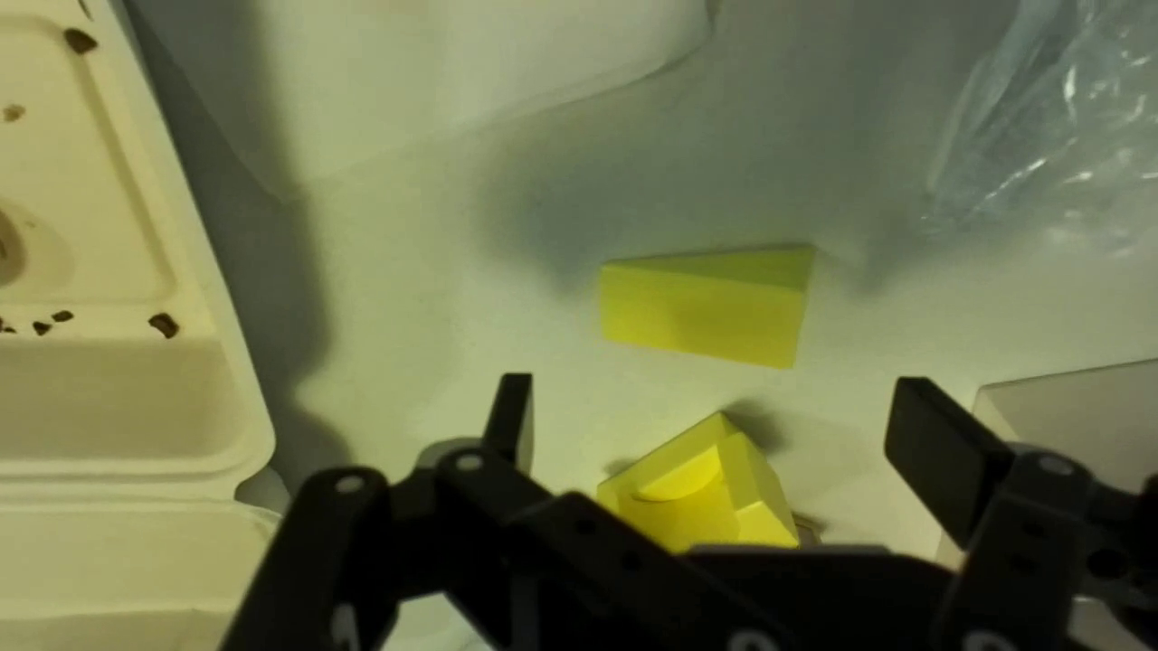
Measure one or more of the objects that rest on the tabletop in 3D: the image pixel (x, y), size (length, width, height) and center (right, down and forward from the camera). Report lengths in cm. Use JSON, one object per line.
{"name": "yellow plastic block", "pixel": [746, 306], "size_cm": [6.2, 2.8, 2.3], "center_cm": [3.9, -0.5, 19.9]}

